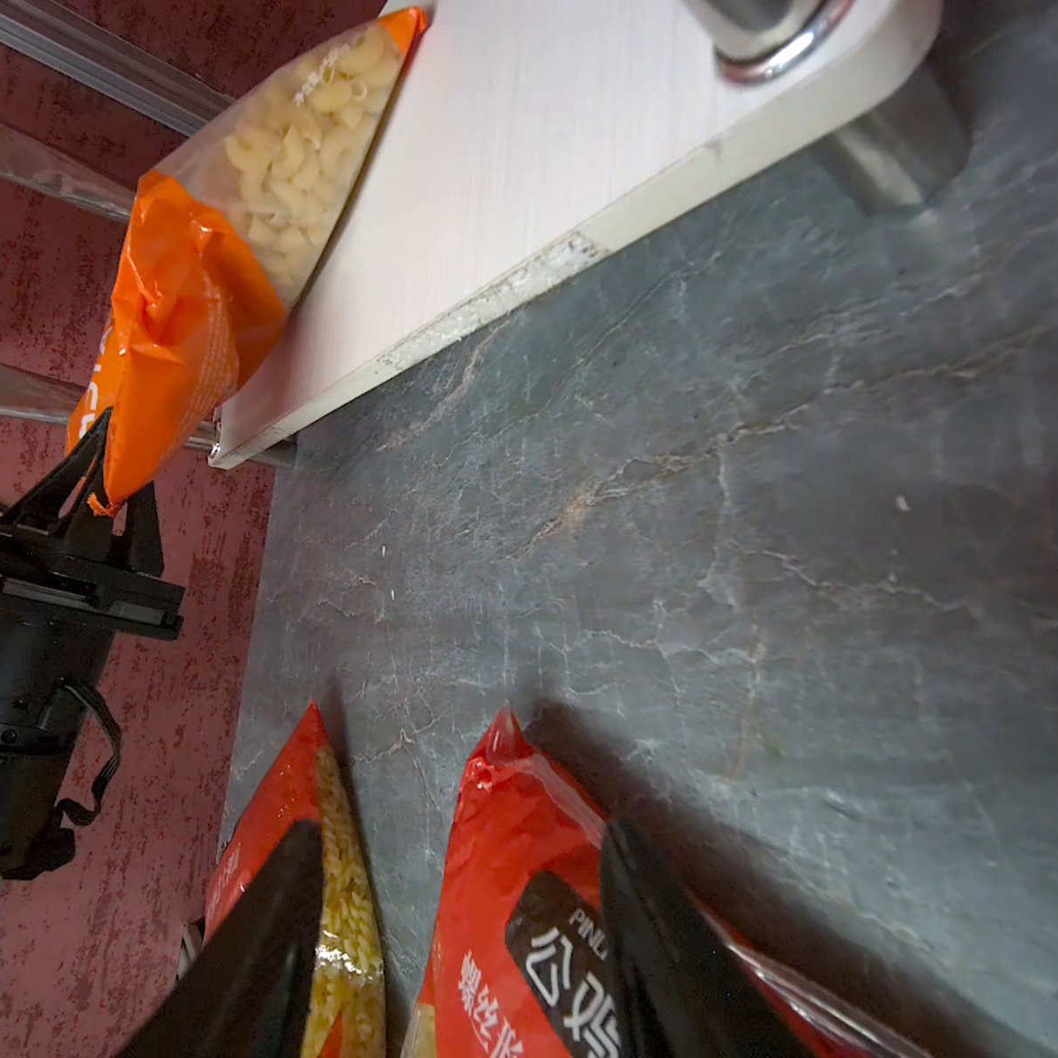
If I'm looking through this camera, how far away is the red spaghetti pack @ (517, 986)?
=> Approx. 160 millimetres
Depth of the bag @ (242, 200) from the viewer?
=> Approx. 298 millimetres
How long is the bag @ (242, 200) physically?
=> Approx. 225 millimetres
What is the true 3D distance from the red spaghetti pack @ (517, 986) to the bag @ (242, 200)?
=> Approx. 324 millimetres
